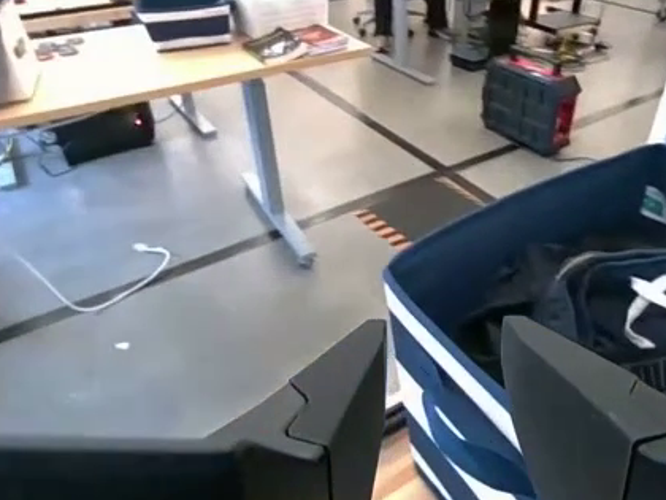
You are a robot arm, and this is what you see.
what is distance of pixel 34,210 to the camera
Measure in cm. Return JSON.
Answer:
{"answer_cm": 261}
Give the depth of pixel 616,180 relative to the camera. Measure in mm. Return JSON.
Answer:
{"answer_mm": 519}
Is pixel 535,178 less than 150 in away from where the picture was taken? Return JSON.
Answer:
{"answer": true}
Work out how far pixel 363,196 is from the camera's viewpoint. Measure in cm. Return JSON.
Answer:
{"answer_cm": 247}
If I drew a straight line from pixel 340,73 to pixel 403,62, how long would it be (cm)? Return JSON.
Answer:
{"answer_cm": 48}
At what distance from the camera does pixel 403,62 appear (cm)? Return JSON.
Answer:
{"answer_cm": 382}
